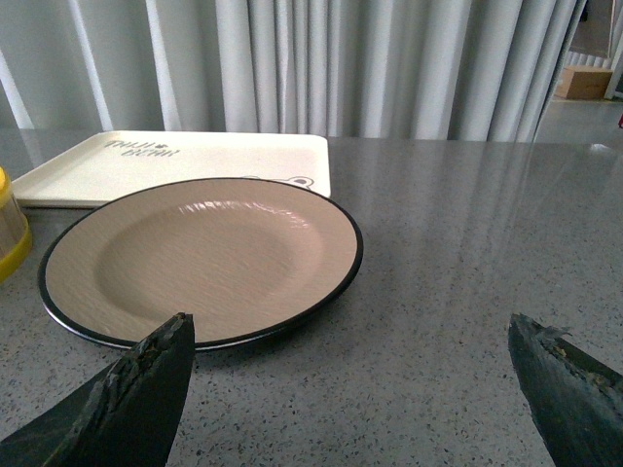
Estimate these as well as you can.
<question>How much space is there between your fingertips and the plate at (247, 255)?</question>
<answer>About 23.2 centimetres</answer>
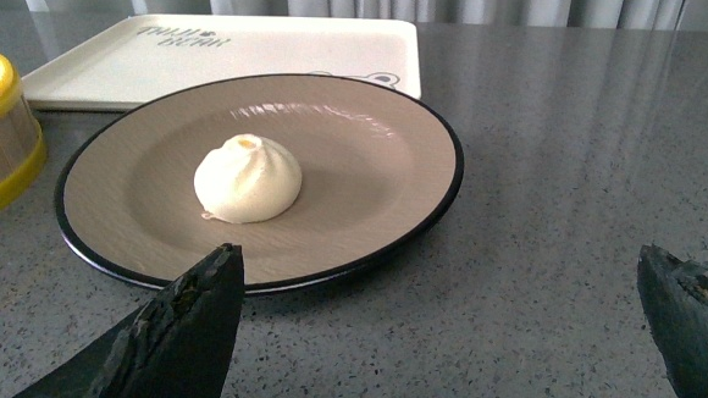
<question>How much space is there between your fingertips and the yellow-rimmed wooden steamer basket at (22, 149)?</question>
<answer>About 34.6 centimetres</answer>
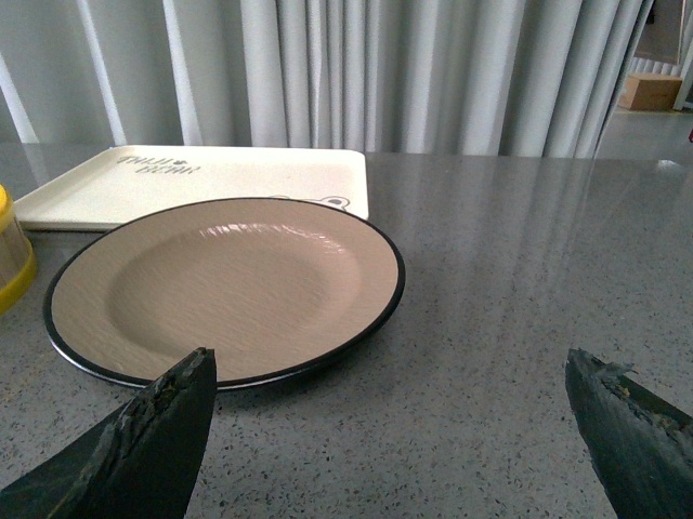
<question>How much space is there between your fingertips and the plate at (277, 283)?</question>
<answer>About 23.1 centimetres</answer>
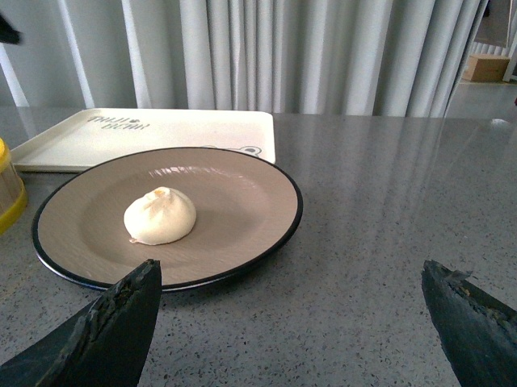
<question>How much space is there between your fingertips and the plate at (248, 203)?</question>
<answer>About 22.3 centimetres</answer>
